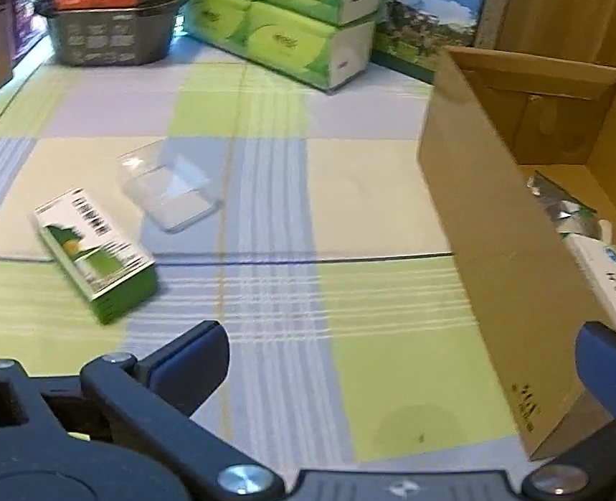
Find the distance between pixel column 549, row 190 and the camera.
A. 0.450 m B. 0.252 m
A. 0.450 m

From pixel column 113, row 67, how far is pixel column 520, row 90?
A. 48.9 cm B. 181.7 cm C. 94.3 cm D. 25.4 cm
A. 48.9 cm

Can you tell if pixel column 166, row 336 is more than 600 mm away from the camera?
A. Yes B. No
B. No

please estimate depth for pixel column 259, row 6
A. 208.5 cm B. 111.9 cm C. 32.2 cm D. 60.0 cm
D. 60.0 cm

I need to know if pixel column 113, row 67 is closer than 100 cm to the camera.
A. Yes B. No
A. Yes

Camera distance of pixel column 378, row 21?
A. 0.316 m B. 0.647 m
B. 0.647 m

